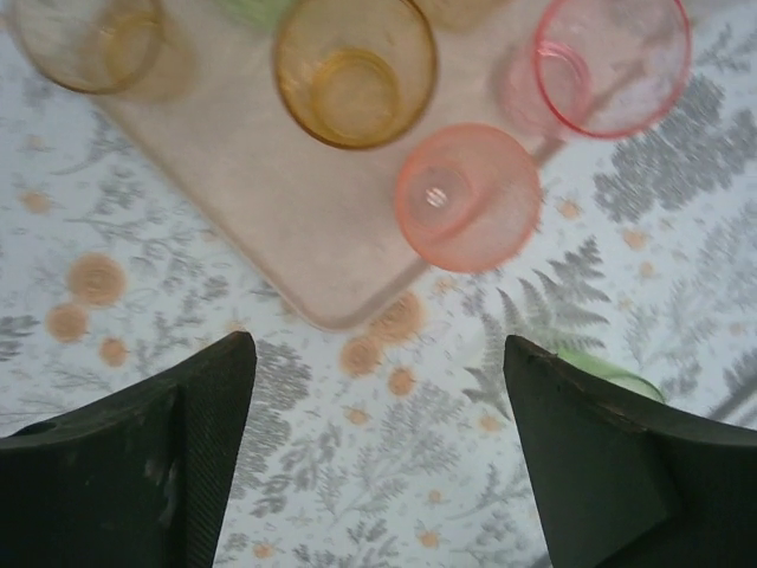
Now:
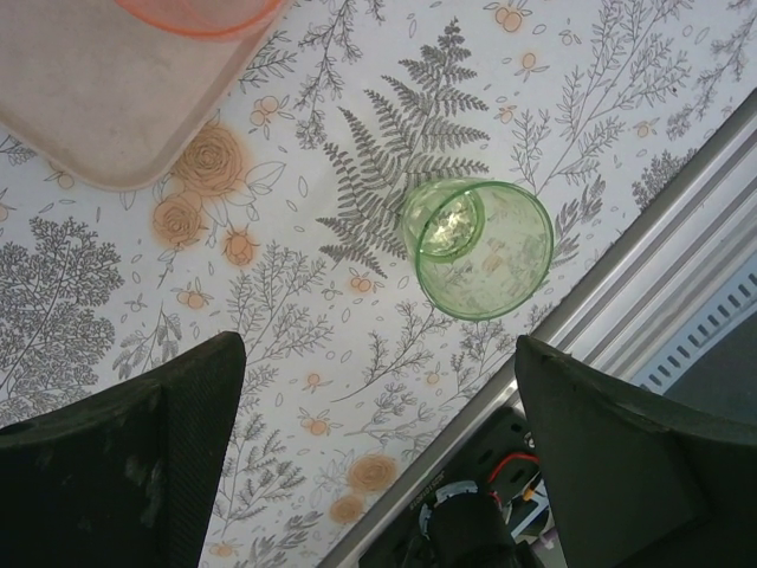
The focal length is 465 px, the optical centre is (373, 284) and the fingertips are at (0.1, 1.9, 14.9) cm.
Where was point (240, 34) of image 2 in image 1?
[437, 233]
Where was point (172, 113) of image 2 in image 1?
[377, 279]
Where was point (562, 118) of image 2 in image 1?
[668, 313]
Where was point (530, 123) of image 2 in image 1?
[642, 315]
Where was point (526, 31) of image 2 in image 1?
[646, 249]
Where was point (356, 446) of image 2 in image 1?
[457, 563]
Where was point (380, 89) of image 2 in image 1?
[531, 279]
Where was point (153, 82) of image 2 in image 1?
[370, 258]
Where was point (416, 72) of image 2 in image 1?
[559, 270]
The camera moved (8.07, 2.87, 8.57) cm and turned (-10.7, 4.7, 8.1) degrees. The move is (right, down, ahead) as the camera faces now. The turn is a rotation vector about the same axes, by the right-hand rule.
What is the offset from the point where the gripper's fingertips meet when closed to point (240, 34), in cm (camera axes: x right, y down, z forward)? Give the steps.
Match in image 1: (437, 233)
Lens distortion: small
With the camera's turn undone = (437, 233) rotated by (10.7, -4.7, -8.1) degrees = (386, 137)
Disparity in x = 386 - 240 = 146 px
Pixels from centre = 386 - 373 = 13 px
Depth = (focal length * move right - pixels from centre * move ahead) / disparity = (465 * 8.07 - 13 * 8.57) / 146 = (3752.55 - 111.41) / 146 = 3641.14 / 146 = 24.9 cm
Right of the camera = (x - centre x) * depth / focal length = (240 - 373) * 24.9 / 465 = -7.1 cm
Down from the camera = (y - centre y) * depth / focal length = (34 - 284) * 24.9 / 465 = -13.4 cm
Offset = (right, down, depth) - fingertips = (-7.1, -13.4, 24.9) - (0.1, 1.9, 14.9) = (-7.2, -15.3, 10.0) cm
Between the fingers? no
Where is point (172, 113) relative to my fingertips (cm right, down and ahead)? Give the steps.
Match in image 1: (377, 279)
Lens distortion: small
With the camera's turn undone = (377, 279) rotated by (10.7, -4.7, -8.1) degrees = (332, 193)
Disparity in x = 332 - 172 = 160 px
Pixels from centre = 332 - 373 = -41 px
Depth = (focal length * move right - pixels from centre * move ahead) / disparity = (465 * 8.07 - (-41) * 8.57) / 160 = (3752.55 - (-351.37)) / 160 = 4103.92 / 160 = 25.6 cm
Right of the camera ≈ -11.2 cm
Down from the camera ≈ -9.6 cm
Offset = (right, down, depth) - fingertips = (-11.2, -9.6, 25.6) - (0.1, 1.9, 14.9) = (-11.3, -11.5, 10.7) cm
Between the fingers? no
